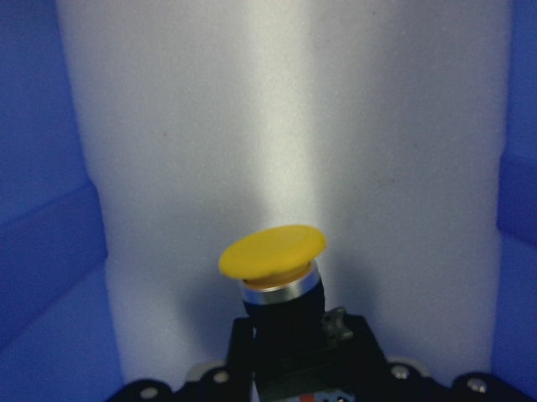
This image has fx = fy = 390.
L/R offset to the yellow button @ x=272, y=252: Left by 11 mm
